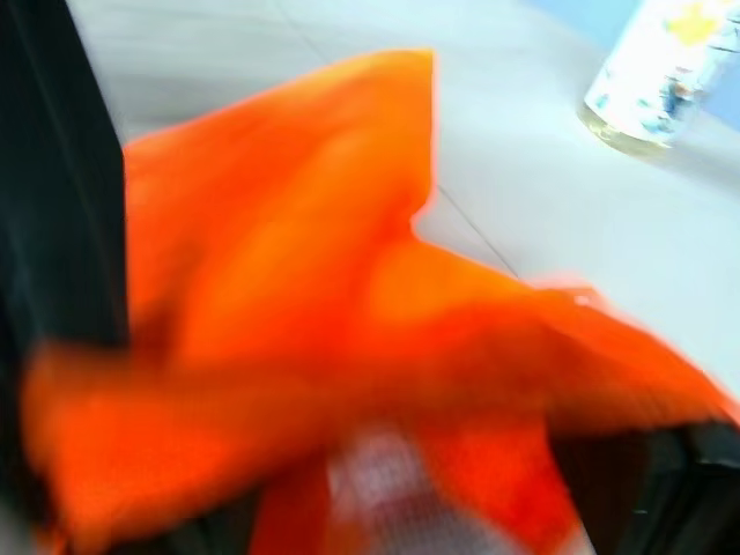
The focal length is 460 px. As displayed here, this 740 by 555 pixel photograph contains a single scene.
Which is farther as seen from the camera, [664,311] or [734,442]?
[664,311]

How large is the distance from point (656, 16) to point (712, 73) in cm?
6.3

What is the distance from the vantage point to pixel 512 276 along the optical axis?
20.1cm

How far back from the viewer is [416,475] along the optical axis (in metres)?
0.12

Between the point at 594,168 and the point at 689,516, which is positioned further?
the point at 594,168

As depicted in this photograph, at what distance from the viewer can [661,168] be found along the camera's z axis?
1.033ft

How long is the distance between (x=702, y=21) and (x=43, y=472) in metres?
0.36

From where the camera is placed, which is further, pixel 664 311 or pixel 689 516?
pixel 664 311

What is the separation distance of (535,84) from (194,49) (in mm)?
264

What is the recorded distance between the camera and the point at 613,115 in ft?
1.08

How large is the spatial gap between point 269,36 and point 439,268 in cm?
24.8

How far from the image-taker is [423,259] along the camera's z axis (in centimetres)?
19.1

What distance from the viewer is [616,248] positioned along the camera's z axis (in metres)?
0.24

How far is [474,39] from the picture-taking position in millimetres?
427

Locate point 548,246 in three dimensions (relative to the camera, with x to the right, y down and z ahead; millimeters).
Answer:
(91, -14, 223)

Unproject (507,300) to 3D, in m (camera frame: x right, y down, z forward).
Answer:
(0.047, 0.008, 0.150)

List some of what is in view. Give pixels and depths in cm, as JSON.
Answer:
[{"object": "white tube", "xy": [376, 479], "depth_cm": 11.6}]

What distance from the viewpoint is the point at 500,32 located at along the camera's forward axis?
462mm
